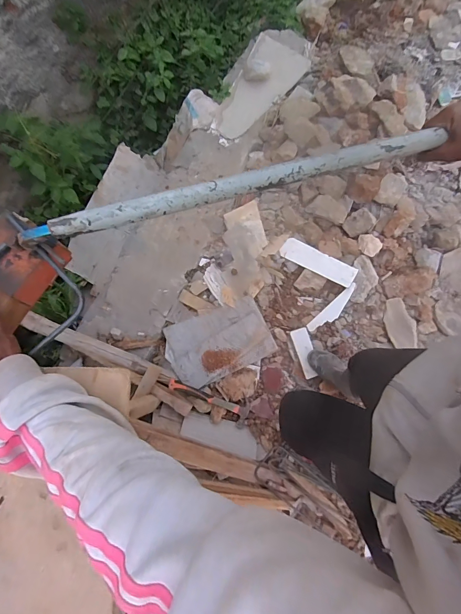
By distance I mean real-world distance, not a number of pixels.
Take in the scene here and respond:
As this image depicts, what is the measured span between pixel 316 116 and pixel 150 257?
974mm

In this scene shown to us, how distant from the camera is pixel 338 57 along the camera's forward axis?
1645 mm

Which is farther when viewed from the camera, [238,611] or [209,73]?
[209,73]

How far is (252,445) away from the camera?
1304 mm

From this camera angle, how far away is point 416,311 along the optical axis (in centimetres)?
142.7

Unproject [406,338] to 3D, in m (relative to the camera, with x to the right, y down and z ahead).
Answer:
(0.708, 0.123, 1.405)

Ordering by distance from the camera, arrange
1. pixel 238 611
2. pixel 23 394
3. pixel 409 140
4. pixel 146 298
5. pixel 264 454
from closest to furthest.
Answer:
pixel 238 611 < pixel 23 394 < pixel 409 140 < pixel 264 454 < pixel 146 298

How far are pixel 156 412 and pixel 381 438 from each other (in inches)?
40.19

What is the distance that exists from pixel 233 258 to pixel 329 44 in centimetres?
134.2

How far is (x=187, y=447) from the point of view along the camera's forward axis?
1066 millimetres

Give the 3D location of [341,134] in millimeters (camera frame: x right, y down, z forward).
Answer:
(496, -781, 1496)

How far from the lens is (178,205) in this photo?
0.428 meters

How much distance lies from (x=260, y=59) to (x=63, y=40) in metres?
0.891

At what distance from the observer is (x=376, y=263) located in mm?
1482

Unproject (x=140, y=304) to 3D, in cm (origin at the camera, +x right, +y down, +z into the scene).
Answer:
(-38.5, -1.6, 143.2)

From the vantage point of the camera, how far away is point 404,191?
1.507 meters

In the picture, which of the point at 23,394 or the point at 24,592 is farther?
the point at 24,592

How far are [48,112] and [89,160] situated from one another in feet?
0.885

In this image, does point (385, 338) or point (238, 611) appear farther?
point (385, 338)

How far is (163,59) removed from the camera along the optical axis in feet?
5.212

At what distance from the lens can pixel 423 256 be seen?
4.877 feet

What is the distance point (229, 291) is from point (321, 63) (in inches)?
49.66

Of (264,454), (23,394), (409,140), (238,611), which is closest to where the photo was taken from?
(238,611)
